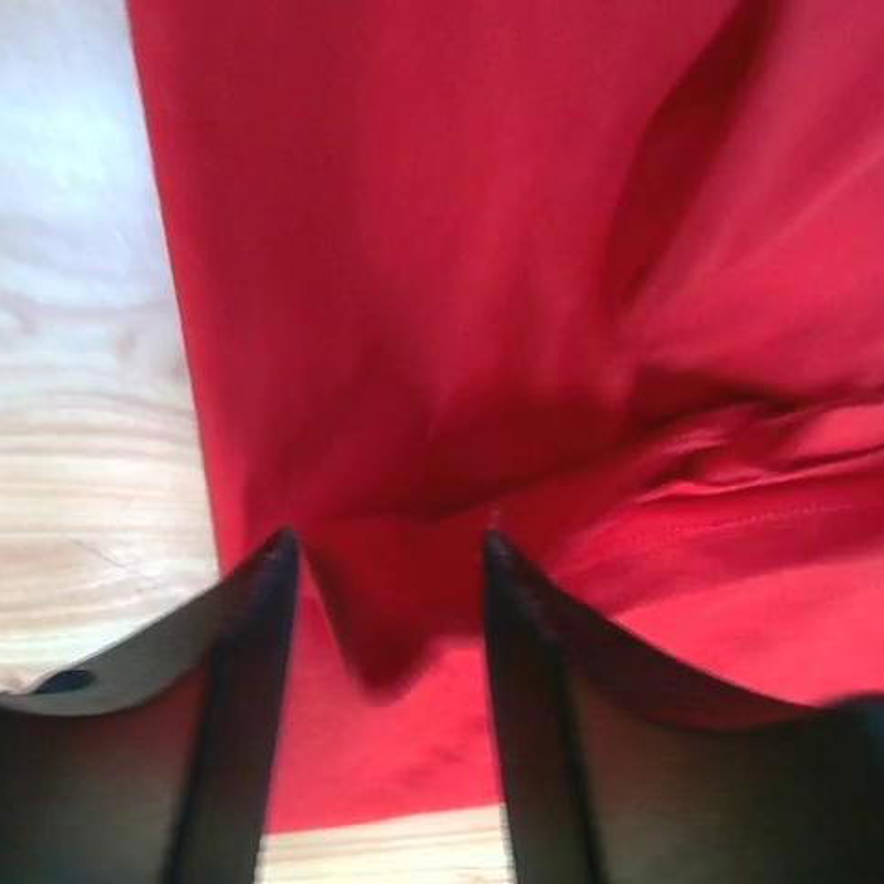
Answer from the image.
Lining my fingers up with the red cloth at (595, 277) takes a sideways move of 45mm right.
